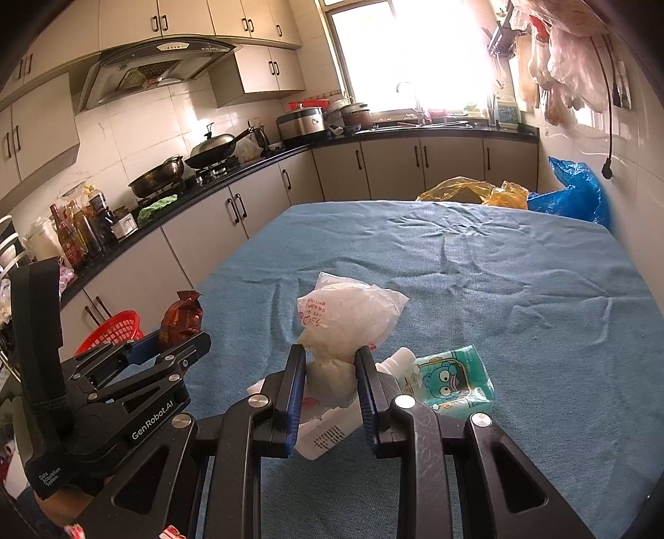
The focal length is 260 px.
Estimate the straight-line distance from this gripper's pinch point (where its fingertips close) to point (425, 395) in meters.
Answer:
0.076

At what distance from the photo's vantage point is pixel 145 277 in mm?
781

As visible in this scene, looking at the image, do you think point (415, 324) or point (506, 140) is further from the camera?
point (506, 140)

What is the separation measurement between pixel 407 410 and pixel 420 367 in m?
0.098

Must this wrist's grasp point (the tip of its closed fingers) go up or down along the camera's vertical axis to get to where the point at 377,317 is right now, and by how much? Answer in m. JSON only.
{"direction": "up", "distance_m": 0.022}

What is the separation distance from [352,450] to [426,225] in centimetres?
33.3

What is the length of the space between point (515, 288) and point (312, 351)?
23.8cm

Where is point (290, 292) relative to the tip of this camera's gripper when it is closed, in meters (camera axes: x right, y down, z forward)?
(-0.045, -0.028, 0.173)

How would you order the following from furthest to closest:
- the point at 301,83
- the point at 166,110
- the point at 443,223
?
1. the point at 301,83
2. the point at 166,110
3. the point at 443,223

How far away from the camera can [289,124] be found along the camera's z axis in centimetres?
147.8

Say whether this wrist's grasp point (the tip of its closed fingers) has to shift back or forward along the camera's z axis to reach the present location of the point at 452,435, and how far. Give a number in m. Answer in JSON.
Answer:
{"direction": "back", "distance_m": 0.067}

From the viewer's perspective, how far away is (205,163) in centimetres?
118.2

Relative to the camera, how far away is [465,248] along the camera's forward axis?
0.298m

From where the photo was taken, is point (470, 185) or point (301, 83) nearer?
point (470, 185)

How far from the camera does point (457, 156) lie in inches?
45.26

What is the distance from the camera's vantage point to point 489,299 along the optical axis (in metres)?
0.220

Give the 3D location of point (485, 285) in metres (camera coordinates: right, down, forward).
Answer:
(0.172, -0.001, 0.237)

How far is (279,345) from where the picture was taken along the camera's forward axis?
237 mm

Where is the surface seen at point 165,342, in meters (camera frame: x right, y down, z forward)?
(-0.127, 0.045, 0.168)

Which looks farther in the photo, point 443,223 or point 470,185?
point 470,185

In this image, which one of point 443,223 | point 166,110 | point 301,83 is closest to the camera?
point 443,223

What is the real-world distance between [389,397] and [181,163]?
1.314m

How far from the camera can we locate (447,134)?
1110 mm

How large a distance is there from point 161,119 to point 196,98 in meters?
0.324

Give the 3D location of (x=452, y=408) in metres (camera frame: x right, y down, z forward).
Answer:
(0.078, 0.076, 0.131)

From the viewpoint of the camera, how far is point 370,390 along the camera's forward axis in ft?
0.279

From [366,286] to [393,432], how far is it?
73mm
